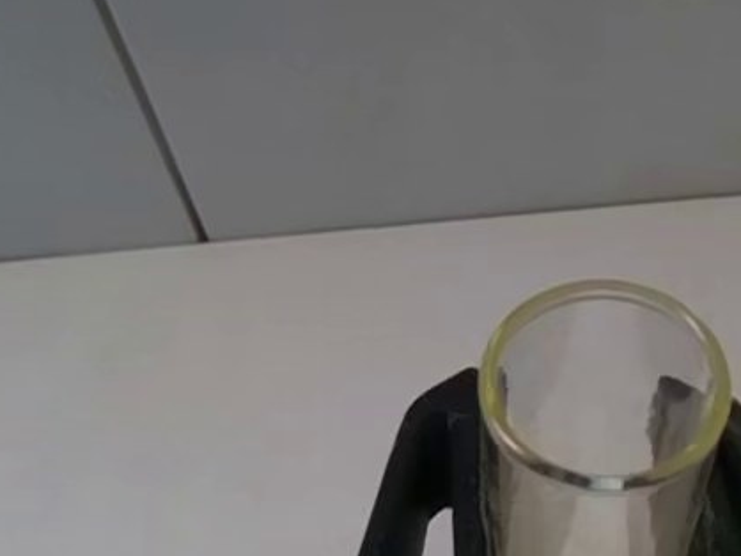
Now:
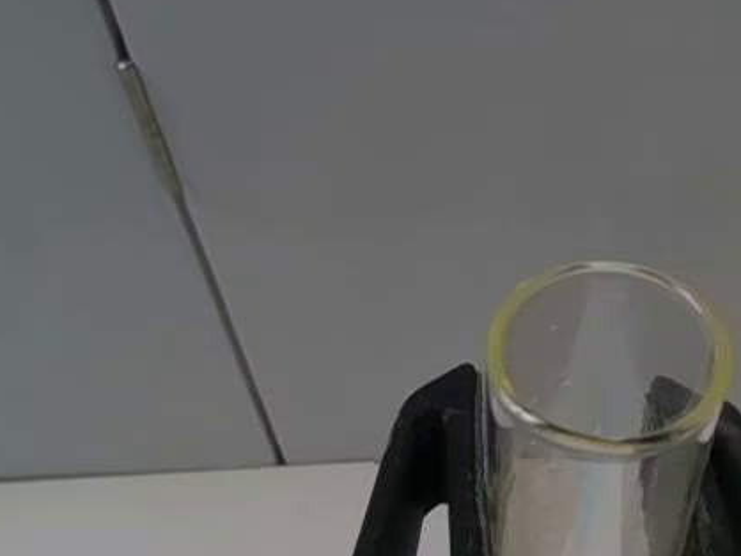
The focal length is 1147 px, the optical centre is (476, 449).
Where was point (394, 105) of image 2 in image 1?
out of view
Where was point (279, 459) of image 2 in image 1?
[200, 235]
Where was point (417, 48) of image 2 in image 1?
out of view
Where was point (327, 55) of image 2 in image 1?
out of view
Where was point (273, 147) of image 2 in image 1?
out of view
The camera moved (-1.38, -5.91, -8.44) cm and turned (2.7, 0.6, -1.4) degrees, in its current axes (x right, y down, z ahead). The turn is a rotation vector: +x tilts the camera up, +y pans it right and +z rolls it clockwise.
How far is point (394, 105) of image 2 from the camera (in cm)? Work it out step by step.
In image 1: out of view, so can't triangulate
Estimated depth ~ 31.1 cm
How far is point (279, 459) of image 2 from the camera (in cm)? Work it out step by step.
In image 1: (200, 235)
Lens distortion: small
Without the rotation = (200, 235) rotated by (-2.7, -0.6, 1.4) degrees = (194, 283)
Parallax in y = 283 - 459 = -176 px
Pixels from centre = 283 - 449 = -166 px
Depth = (focal length * move down - pixels from centre * move ahead) / parallax = (1147 * (-5.91) - (-166) * (-8.44)) / (-176) = (-6778.77 - 1401.04) / (-176) = -8179.81 / (-176) = 46.5 cm
